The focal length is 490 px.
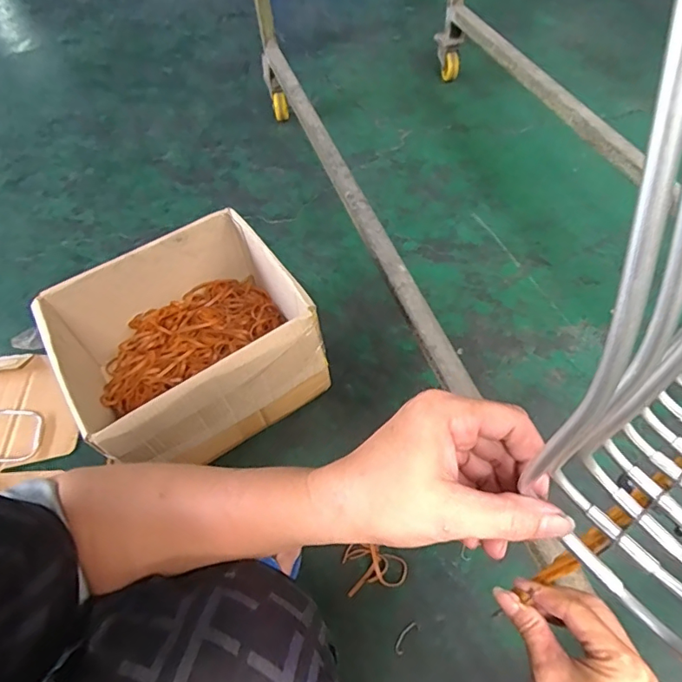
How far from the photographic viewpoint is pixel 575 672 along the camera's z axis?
29.3 cm

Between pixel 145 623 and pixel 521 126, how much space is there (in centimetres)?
132.0

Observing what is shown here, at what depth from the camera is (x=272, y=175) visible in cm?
115.3

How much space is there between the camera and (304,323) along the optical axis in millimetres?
636

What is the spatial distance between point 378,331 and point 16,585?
0.689 metres

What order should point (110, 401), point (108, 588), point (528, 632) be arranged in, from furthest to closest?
point (110, 401) > point (528, 632) > point (108, 588)

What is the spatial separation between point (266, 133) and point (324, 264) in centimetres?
50.2

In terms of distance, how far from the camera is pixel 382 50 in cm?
151.2

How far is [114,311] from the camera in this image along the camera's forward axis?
0.761 meters

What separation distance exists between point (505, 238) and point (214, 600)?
920 mm

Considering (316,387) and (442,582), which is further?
(316,387)

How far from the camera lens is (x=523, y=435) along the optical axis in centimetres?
24.0

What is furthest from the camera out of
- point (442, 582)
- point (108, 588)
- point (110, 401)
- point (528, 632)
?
point (110, 401)

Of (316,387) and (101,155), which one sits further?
(101,155)

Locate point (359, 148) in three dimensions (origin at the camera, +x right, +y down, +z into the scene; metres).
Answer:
(0.045, -0.459, 1.178)

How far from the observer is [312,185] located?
111.6cm

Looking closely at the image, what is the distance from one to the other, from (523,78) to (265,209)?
0.628 m

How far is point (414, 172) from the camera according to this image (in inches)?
45.45

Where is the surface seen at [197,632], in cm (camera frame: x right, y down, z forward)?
(-6.6, 13.5, 22.8)

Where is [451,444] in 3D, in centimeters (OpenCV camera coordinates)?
(5.3, 5.0, 23.8)

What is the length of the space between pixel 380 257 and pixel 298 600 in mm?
548

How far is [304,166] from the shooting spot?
3.821 feet

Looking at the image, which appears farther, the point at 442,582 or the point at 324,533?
the point at 442,582
